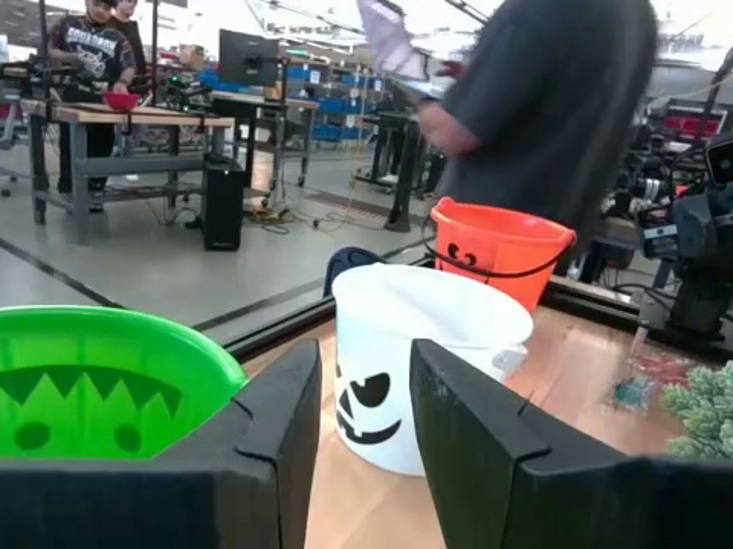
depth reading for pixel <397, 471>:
35.4 centimetres
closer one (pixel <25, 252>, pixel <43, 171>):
Pixel <25, 252>
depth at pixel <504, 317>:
38.9 centimetres
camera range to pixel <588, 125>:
89.1 centimetres
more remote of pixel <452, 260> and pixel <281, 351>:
Pixel <452, 260>
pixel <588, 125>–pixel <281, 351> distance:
69.9 centimetres
